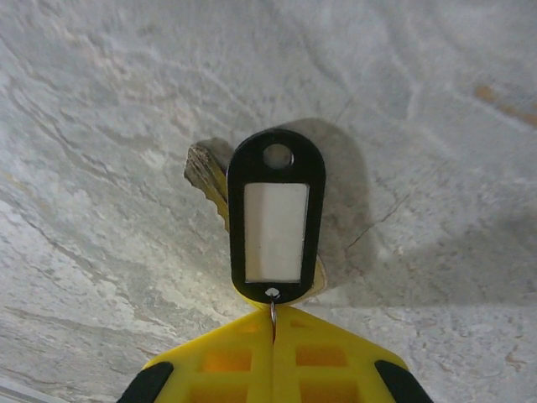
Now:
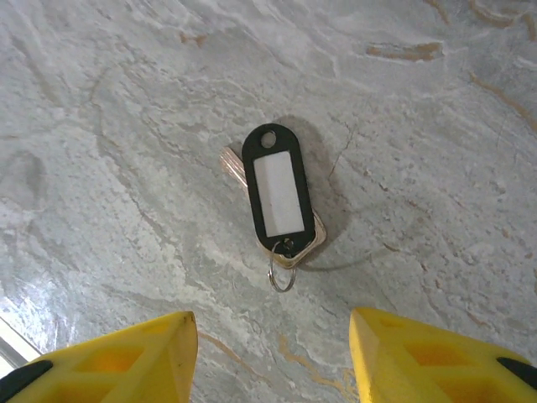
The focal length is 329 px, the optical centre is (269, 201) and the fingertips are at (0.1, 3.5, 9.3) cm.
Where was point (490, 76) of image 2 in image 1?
out of view
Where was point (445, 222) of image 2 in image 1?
[460, 305]
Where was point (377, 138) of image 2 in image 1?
[429, 218]
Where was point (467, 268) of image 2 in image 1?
[459, 338]
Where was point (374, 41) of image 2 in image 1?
[496, 77]
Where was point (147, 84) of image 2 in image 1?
out of view
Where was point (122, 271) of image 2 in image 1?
[37, 298]
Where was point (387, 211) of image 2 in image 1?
[403, 289]
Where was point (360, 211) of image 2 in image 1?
[373, 285]
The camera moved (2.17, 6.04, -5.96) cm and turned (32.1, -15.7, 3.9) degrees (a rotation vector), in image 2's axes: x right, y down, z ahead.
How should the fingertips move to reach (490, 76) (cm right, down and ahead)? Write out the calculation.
In image 1: out of view, so can't triangulate
Estimated depth ≈ 10.2 cm
Right of the camera = (x − centre x) × depth / focal length = (490 − 269) × 10.2 / 329 = 6.9 cm
Down from the camera = (y − centre y) × depth / focal length = (76 − 201) × 10.2 / 329 = -3.9 cm
Offset = (right, down, depth) − fingertips = (6.9, -3.9, 10.2) − (0.1, 3.5, 9.3) = (6.8, -7.4, 0.9) cm
Would closing now pinch that exact spot? no
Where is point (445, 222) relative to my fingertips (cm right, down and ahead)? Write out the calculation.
In image 1: (460, 305)
Lens distortion: small
Corrected for the turn = (460, 305) rotated by (-32.1, 15.7, -3.9) degrees = (809, 659)
Parallax in y = 659 − 222 = 437 px
Pixels from centre = 659 − 201 = 458 px
Depth = (focal length × move down − pixels from centre × move ahead) / parallax = (329 × 6.04 − 458 × (-5.96)) / 437 = (1987.16 − (-2729.68)) / 437 = 4716.84 / 437 = 10.8 cm
Right of the camera = (x − centre x) × depth / focal length = (445 − 269) × 10.8 / 329 = 5.8 cm
Down from the camera = (y − centre y) × depth / focal length = (222 − 201) × 10.8 / 329 = 0.7 cm
Offset = (right, down, depth) − fingertips = (5.8, 0.7, 10.8) − (0.1, 3.5, 9.3) = (5.7, -2.8, 1.5) cm
Would closing now pinch that exact spot? no
